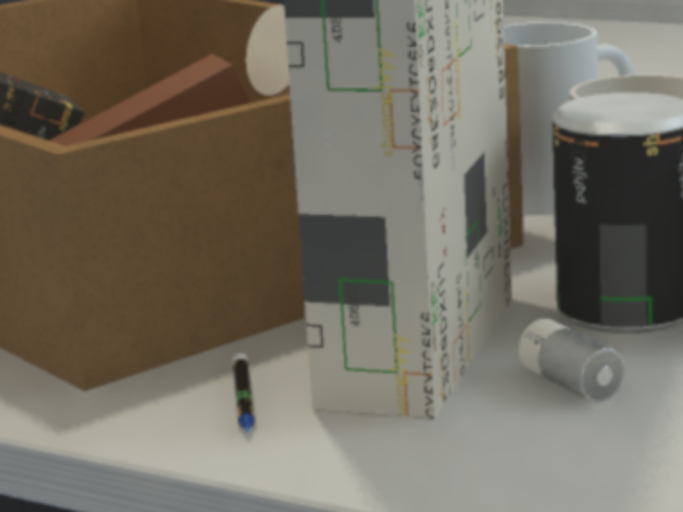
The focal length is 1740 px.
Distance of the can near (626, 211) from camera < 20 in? no
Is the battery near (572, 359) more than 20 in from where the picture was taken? yes
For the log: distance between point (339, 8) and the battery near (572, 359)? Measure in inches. 7.7 in
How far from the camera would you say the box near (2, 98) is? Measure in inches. 40.3 in
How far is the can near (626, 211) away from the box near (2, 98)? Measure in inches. 15.2 in
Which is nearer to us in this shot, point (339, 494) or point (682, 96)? point (339, 494)
